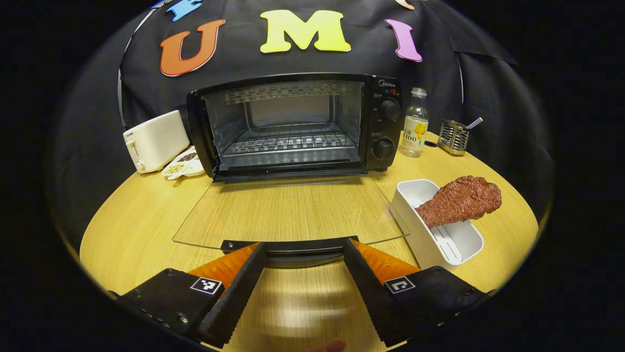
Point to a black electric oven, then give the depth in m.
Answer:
(287, 122), 0.420 m

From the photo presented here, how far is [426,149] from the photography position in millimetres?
400

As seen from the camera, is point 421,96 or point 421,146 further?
point 421,146

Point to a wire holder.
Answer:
(454,137)

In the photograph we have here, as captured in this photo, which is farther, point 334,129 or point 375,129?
point 334,129

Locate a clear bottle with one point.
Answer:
(414, 130)

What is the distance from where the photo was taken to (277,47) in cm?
42.3

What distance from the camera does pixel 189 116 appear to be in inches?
7.69

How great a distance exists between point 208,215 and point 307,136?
259 mm

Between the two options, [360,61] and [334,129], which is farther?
[360,61]

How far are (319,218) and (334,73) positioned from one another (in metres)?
0.224

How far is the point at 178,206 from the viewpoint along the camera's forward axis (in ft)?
0.752

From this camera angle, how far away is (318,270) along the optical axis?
0.493 ft

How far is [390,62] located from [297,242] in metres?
0.736

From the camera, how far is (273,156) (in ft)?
0.933

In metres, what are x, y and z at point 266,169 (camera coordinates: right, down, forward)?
(-0.079, -0.013, 0.281)

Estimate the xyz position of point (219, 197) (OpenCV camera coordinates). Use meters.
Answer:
(-0.157, 0.041, 0.257)

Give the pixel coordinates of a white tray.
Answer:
(447, 239)

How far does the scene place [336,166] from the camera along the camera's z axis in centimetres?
28.5

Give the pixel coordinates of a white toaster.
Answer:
[154,140]

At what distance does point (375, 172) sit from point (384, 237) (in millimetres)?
161

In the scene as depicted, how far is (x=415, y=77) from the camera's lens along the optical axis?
51.1 cm
